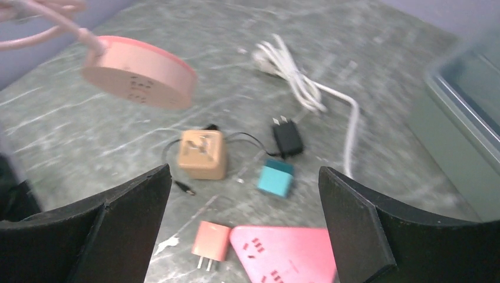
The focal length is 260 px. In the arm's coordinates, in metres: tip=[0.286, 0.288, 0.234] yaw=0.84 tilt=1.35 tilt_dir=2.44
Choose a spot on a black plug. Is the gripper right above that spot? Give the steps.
Black plug: at (287, 138)
Spot straight below the gripper: (271, 225)
Gap right in the image ≈ 0.027 m
Gap up in the image ≈ 0.123 m
Image right, in the arm's axes = (cos(yaw), sin(yaw)) = (cos(0.84), sin(0.84)) = (0.667, 0.745)
Image up, in the arm's axes = (-sin(yaw), cos(yaw)) = (-0.745, 0.667)
Move = gap right × image right + gap up × image up = 0.027 × (0.667, 0.745) + 0.123 × (-0.745, 0.667) = (-0.074, 0.102) m
Goal = tip + move = (0.286, 0.288) + (-0.074, 0.102) = (0.212, 0.390) m
Length of the move = √((-0.074)² + 0.102²) = 0.126 m
Lined up (within 0.02 m)? 0.126 ≥ 0.02, so no
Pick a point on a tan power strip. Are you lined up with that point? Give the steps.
Tan power strip: at (202, 158)
Spot straight below the gripper: (271, 225)
Gap right in the image ≈ -0.087 m
Gap up in the image ≈ 0.082 m
Image right, in the arm's axes = (cos(yaw), sin(yaw)) = (cos(0.84), sin(0.84)) = (0.667, 0.745)
Image up, in the arm's axes = (-sin(yaw), cos(yaw)) = (-0.745, 0.667)
Move = gap right × image right + gap up × image up = -0.087 × (0.667, 0.745) + 0.082 × (-0.745, 0.667) = (-0.119, -0.010) m
Goal = tip + move = (0.286, 0.288) + (-0.119, -0.010) = (0.167, 0.278) m
Length of the move = √((-0.119)² + (-0.010)²) = 0.119 m
Lined up (within 0.02 m)? 0.119 ≥ 0.02, so no
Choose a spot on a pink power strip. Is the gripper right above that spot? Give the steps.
Pink power strip: at (285, 253)
Spot straight below the gripper: (271, 225)
Gap right in the image ≈ 0.016 m
Gap up in the image ≈ -0.033 m
Image right, in the arm's axes = (cos(yaw), sin(yaw)) = (cos(0.84), sin(0.84)) = (0.667, 0.745)
Image up, in the arm's axes = (-sin(yaw), cos(yaw)) = (-0.745, 0.667)
Move = gap right × image right + gap up × image up = 0.016 × (0.667, 0.745) + (-0.033) × (-0.745, 0.667) = (0.035, -0.010) m
Goal = tip + move = (0.286, 0.288) + (0.035, -0.010) = (0.321, 0.278) m
Length of the move = √(0.035² + (-0.010)²) = 0.036 m
Lined up (within 0.02 m)? 0.036 ≥ 0.02, so no
